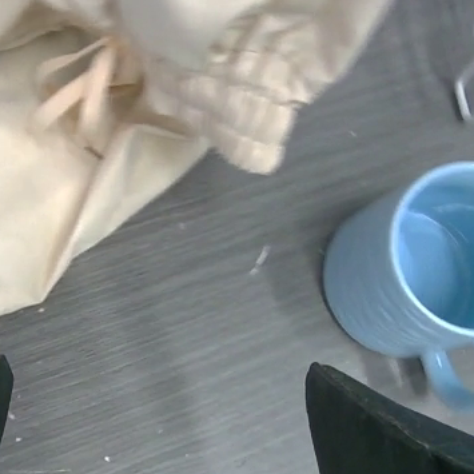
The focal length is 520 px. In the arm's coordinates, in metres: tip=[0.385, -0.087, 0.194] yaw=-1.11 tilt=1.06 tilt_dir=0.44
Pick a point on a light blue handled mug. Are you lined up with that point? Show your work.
Light blue handled mug: at (445, 261)
Spot straight below the gripper: (149, 387)
Offset right in the image ≈ 0.194 m
Offset up in the image ≈ 0.083 m
Image right, in the arm's axes = (cos(yaw), sin(yaw)) = (cos(-1.11), sin(-1.11)) = (0.445, -0.896)
Image up, in the arm's axes = (-sin(yaw), cos(yaw)) = (0.896, 0.445)
Move = offset right × image right + offset up × image up = 0.194 × (0.445, -0.896) + 0.083 × (0.896, 0.445) = (0.161, -0.137) m
Target = tip + move = (0.385, -0.087) + (0.161, -0.137) = (0.546, -0.224) m
Distance to move = √(0.161² + (-0.137)²) = 0.211 m
Lined up (within 0.02 m)? 0.211 ≥ 0.02, so no
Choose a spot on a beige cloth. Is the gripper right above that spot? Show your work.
Beige cloth: at (44, 160)
Spot straight below the gripper: (149, 387)
Offset right in the image ≈ -0.068 m
Offset up in the image ≈ 0.141 m
Image right, in the arm's axes = (cos(yaw), sin(yaw)) = (cos(-1.11), sin(-1.11)) = (0.445, -0.896)
Image up, in the arm's axes = (-sin(yaw), cos(yaw)) = (0.896, 0.445)
Move = offset right × image right + offset up × image up = -0.068 × (0.445, -0.896) + 0.141 × (0.896, 0.445) = (0.096, 0.124) m
Target = tip + move = (0.385, -0.087) + (0.096, 0.124) = (0.481, 0.037) m
Distance to move = √(0.096² + 0.124²) = 0.157 m
Lined up (within 0.02 m)? 0.157 ≥ 0.02, so no
